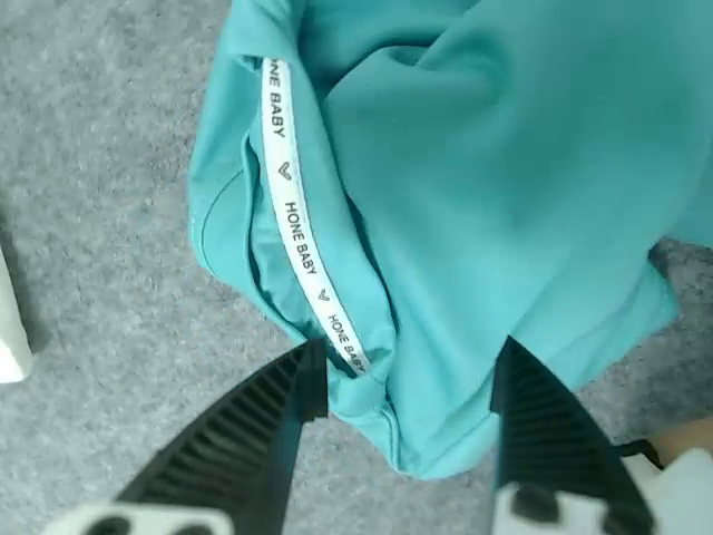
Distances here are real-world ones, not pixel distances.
The spot at (644, 365) and the spot at (105, 177) are 22.2 cm apart.
The spot at (79, 146) appears at a camera distance of 19.4 cm.
From the lens, the spot at (8, 492) is about 25.7 cm away.
The offset in depth of the spot at (56, 511) relative to the spot at (164, 184) is 6.1 cm.
The distance from the camera to the spot at (636, 443) is 20.6 cm.
The camera's distance to the spot at (644, 365) comes out to 19.6 cm.
As the crow flies, the spot at (56, 511) to the spot at (164, 184) is 18.6 cm.
